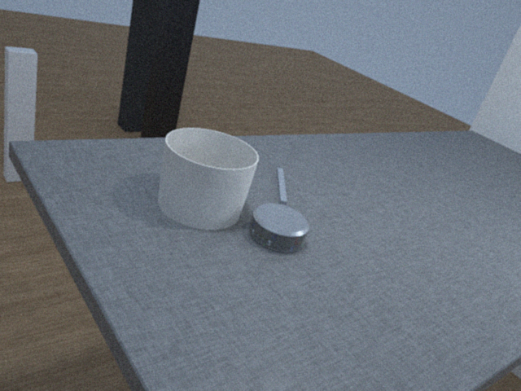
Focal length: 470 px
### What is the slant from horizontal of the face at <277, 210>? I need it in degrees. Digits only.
0

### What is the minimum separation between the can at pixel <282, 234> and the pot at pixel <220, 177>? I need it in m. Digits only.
0.019

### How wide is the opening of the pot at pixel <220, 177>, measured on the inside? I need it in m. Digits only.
0.133

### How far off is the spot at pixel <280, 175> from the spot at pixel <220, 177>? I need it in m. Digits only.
0.274

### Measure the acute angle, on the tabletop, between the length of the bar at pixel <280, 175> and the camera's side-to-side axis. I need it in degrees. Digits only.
90

